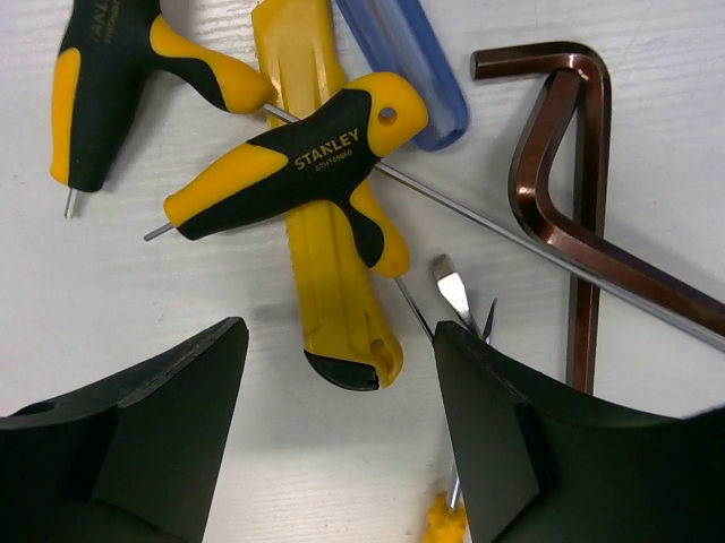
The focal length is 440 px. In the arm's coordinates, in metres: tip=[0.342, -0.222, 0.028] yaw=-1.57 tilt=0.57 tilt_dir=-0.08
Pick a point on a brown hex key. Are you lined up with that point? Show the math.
Brown hex key: pixel (578, 84)
Where the gripper would land: (341, 329)
Gap right in the image: about 0.070 m
Gap up in the image: about 0.077 m
Image right, in the arm's axes = (cos(yaw), sin(yaw)) = (cos(-1.57), sin(-1.57)) = (0.001, -1.000)
Image up, in the arm's axes = (-sin(yaw), cos(yaw)) = (1.000, 0.001)
Move = gap right * image right + gap up * image up = 0.070 * (0.001, -1.000) + 0.077 * (1.000, 0.001) = (0.077, -0.070) m
New position = tip + move = (0.342, -0.222) + (0.077, -0.070) = (0.419, -0.292) m
Length of the move = sqrt(0.077^2 + (-0.070)^2) = 0.104 m
Lined up (within 0.02 m)? 0.104 >= 0.02, so no
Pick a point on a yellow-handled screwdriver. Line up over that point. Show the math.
Yellow-handled screwdriver: pixel (318, 157)
Where the gripper would land: (341, 329)
Gap right in the image: about -0.006 m
Gap up in the image: about 0.057 m
Image right, in the arm's axes = (cos(yaw), sin(yaw)) = (cos(-1.57), sin(-1.57)) = (0.001, -1.000)
Image up, in the arm's axes = (-sin(yaw), cos(yaw)) = (1.000, 0.001)
Move = gap right * image right + gap up * image up = -0.006 * (0.001, -1.000) + 0.057 * (1.000, 0.001) = (0.057, 0.006) m
New position = tip + move = (0.342, -0.222) + (0.057, 0.006) = (0.399, -0.216) m
Length of the move = sqrt(0.057^2 + 0.006^2) = 0.057 m
Lined up before moving (within 0.02 m)? 0.057 >= 0.02, so no
